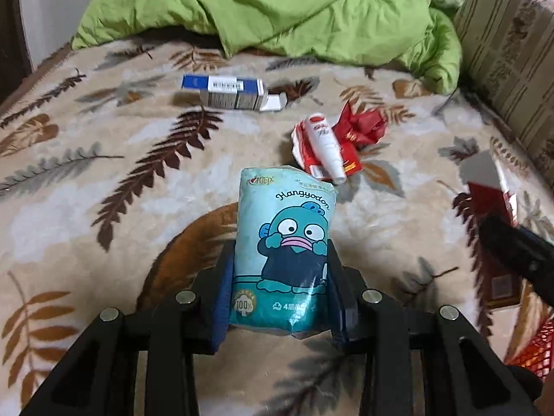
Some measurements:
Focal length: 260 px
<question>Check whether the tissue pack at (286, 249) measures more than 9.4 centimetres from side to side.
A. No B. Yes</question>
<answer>A</answer>
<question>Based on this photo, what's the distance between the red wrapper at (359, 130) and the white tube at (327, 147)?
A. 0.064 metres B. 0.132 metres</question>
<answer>A</answer>
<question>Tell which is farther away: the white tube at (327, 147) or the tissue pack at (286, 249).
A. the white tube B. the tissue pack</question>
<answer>A</answer>
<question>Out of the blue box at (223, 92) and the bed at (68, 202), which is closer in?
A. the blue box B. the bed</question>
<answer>B</answer>
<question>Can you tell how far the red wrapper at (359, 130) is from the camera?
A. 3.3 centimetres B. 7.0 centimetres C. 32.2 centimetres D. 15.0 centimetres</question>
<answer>C</answer>
